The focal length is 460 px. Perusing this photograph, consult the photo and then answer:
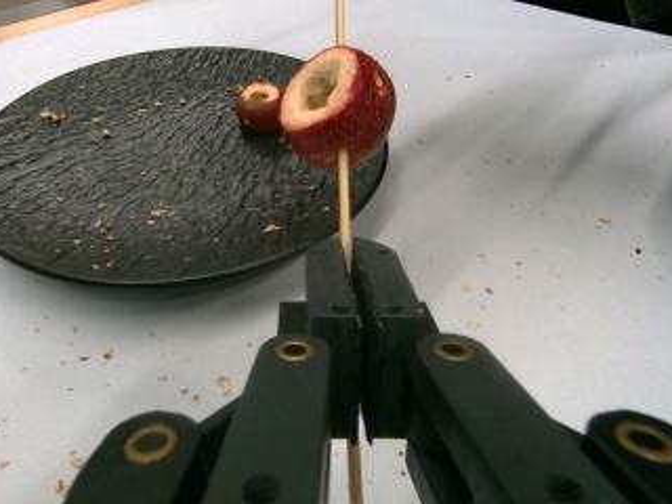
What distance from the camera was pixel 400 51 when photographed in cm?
37.2

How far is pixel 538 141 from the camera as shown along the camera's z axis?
28.7 centimetres

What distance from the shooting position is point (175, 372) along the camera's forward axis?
0.163m

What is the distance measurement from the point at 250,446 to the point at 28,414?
138mm

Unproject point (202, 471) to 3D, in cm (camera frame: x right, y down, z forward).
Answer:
(-1.7, 2.8, 5.7)

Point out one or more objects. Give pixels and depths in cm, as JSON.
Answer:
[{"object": "black plate", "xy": [116, 190], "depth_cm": 21.4}]

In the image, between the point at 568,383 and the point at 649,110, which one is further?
the point at 649,110

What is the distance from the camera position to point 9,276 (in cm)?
18.6

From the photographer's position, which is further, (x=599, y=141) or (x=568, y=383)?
(x=599, y=141)

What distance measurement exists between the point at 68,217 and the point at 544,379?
0.677 feet

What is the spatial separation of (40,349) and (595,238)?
24.9cm

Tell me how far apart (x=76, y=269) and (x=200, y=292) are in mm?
48

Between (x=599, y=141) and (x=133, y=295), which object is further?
(x=599, y=141)

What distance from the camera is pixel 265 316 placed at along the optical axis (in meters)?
0.183

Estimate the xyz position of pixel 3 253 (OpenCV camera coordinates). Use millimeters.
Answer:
(-128, 0, 165)

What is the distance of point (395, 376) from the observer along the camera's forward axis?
0.078 meters

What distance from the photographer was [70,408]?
0.150 meters

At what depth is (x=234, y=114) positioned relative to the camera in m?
0.269
